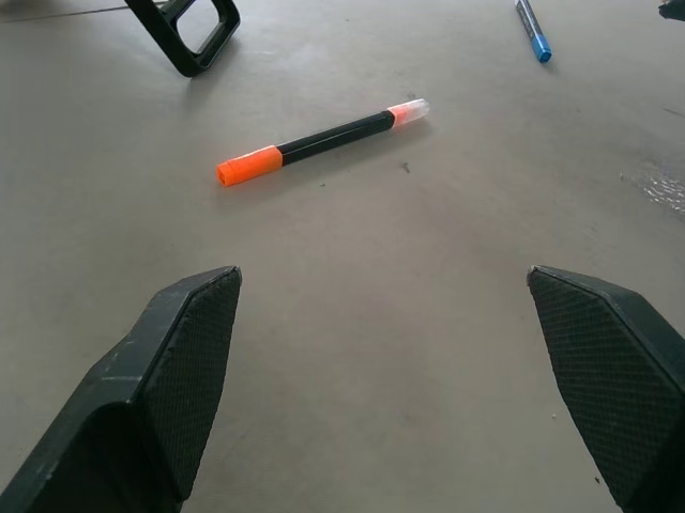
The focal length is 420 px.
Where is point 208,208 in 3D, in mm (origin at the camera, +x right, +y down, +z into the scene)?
(-60, -22, 189)

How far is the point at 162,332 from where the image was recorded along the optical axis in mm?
66

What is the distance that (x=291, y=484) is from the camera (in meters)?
0.126

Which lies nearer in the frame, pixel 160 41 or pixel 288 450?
pixel 288 450

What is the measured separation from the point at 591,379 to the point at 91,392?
3.15 inches

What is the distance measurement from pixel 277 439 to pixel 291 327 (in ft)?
0.134

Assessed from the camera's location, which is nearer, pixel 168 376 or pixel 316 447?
pixel 168 376

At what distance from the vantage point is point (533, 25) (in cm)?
34.9

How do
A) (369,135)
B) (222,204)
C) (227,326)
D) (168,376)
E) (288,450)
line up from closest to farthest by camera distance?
(168,376) < (227,326) < (288,450) < (222,204) < (369,135)

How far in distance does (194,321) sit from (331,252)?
0.378ft

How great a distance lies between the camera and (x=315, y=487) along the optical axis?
0.417 ft

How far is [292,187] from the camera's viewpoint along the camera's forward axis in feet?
0.670

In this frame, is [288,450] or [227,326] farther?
[288,450]

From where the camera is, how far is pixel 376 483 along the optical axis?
0.433 ft

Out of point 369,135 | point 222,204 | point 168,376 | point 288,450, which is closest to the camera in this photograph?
point 168,376

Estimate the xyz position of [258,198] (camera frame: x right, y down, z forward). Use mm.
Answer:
(-39, -28, 197)

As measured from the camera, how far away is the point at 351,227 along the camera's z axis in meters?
0.196

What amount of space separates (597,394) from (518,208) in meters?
0.165

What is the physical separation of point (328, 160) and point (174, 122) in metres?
0.083

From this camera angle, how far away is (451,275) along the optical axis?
18.6cm

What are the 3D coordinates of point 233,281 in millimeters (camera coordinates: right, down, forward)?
(-25, 5, 97)

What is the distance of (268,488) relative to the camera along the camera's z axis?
12.3 cm
